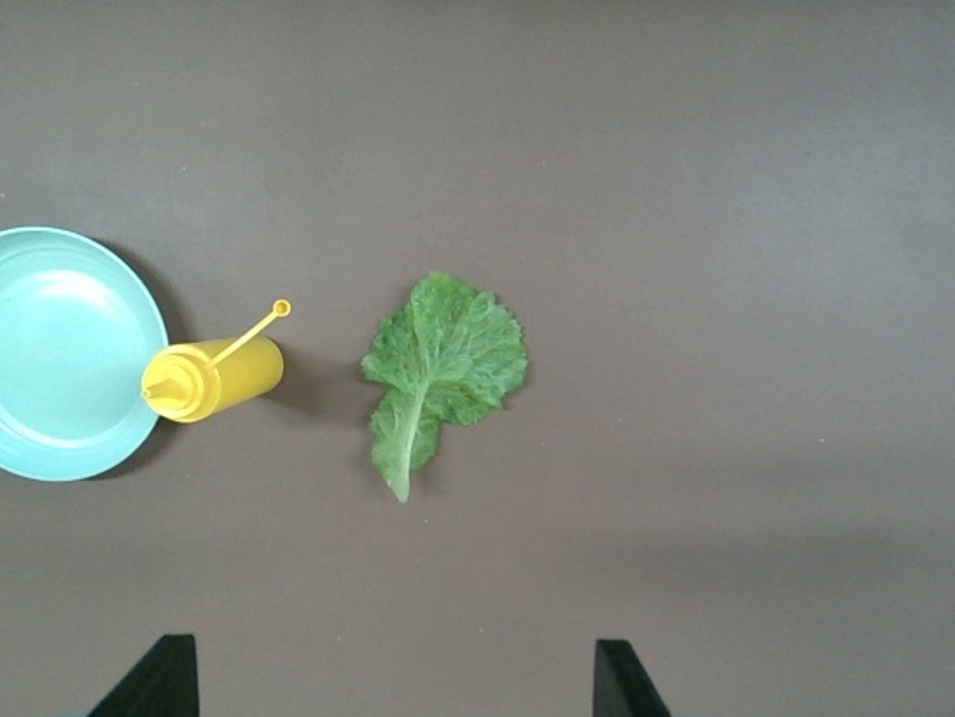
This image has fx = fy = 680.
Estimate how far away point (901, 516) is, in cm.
54.3
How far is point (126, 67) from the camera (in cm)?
51.4
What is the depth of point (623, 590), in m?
0.561
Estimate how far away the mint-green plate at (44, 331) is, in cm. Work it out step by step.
Physical size ≈ 19.8 cm
Opposite edges: (25, 476), (59, 230)
Apparent size = √((59 − 25)² + (476 − 230)²) = 248 px
Distance = focal length × physical size ÷ apparent size = 680 × 19.8 ÷ 248 = 54.3 cm
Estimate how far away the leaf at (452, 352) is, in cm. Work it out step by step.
Physical size ≈ 13.8 cm
Opposite edges: (373, 429), (500, 306)
Apparent size = √((500 − 373)² + (429 − 306)²) = 177 px
Distance = focal length × physical size ÷ apparent size = 680 × 13.8 ÷ 177 = 53.0 cm
